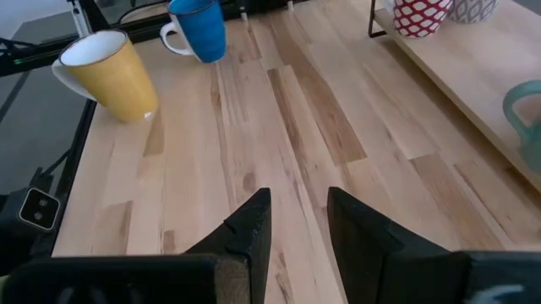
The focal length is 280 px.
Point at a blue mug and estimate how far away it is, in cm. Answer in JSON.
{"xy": [198, 24], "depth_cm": 45.8}
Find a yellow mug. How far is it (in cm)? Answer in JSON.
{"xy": [98, 67], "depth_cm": 36.2}
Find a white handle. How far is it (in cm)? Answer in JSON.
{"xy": [61, 72], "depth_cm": 39.6}
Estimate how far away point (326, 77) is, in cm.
45.4
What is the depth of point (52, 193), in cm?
36.9
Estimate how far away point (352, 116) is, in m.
0.39
